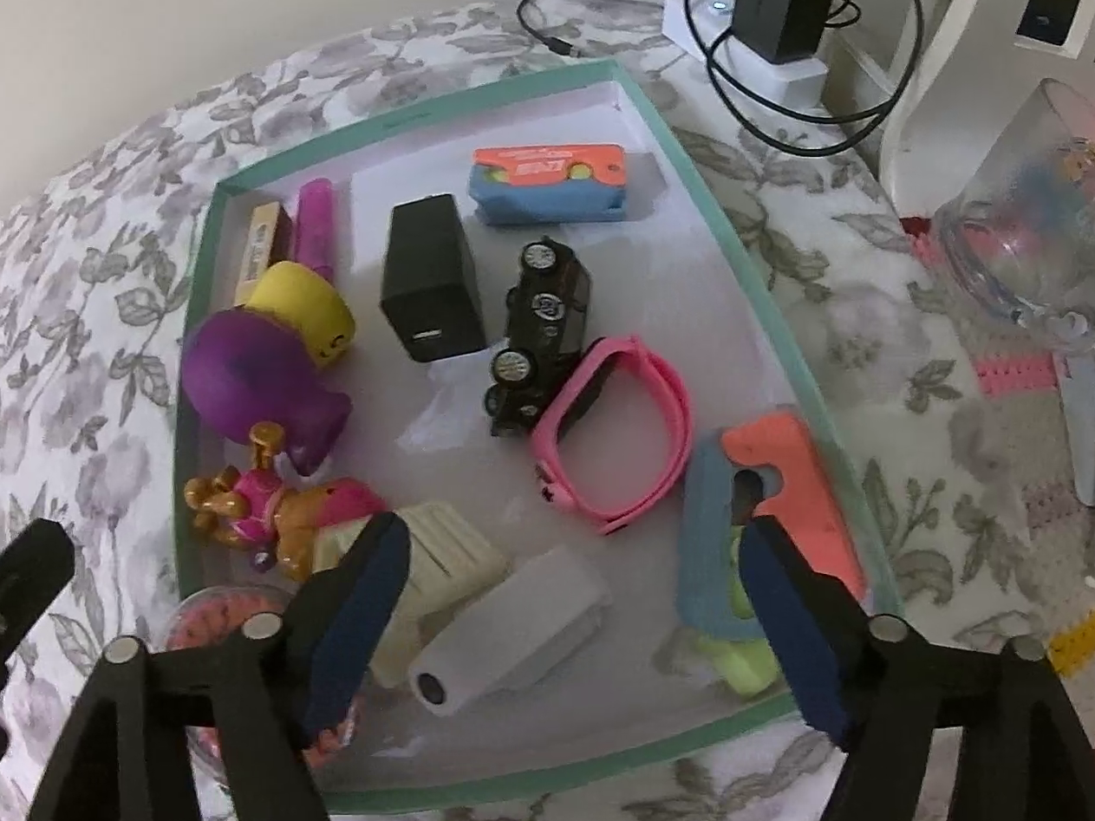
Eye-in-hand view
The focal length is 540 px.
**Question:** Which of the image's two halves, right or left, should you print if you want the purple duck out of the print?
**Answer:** right

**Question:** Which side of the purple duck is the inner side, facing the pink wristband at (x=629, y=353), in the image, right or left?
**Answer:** right

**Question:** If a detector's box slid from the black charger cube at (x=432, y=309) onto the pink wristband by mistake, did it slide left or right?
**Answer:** right

